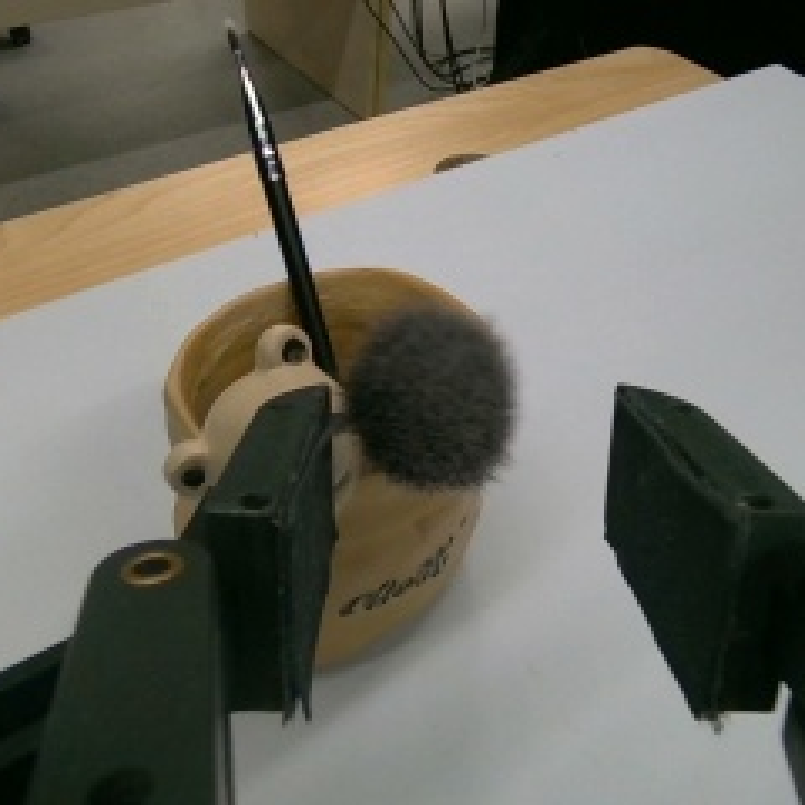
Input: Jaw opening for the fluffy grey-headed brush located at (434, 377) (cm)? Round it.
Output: 2
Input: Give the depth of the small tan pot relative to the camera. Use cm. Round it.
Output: 16
